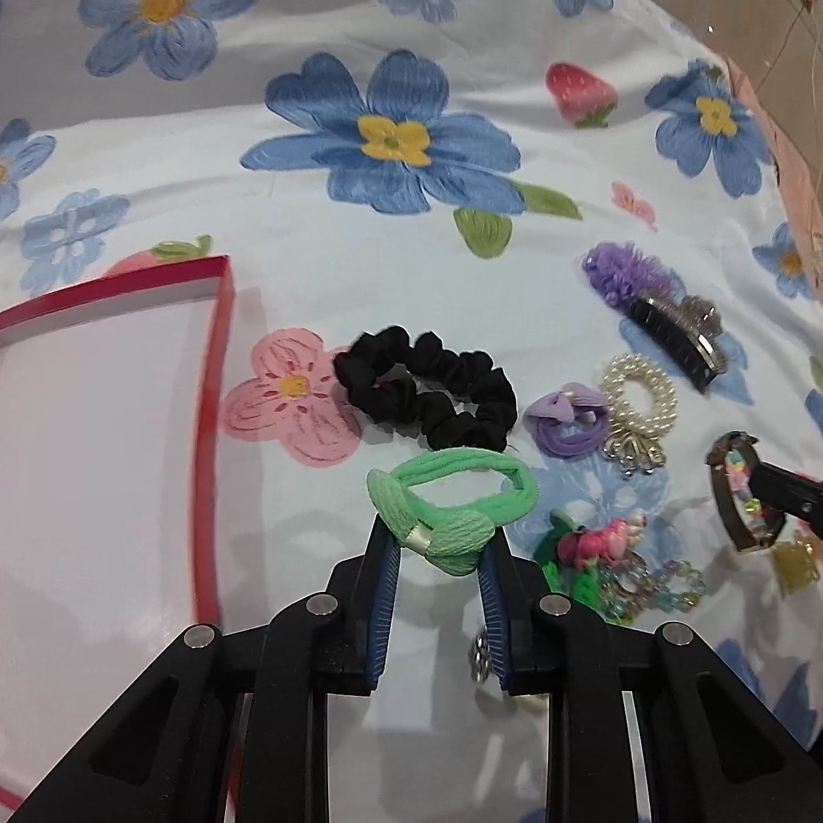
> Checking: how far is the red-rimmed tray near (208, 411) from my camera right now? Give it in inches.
6.3
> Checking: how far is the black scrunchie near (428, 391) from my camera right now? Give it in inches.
8.1
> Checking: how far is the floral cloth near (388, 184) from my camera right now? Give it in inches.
11.7
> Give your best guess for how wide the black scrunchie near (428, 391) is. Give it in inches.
1.9
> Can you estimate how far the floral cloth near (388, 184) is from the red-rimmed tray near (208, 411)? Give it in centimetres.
24.5
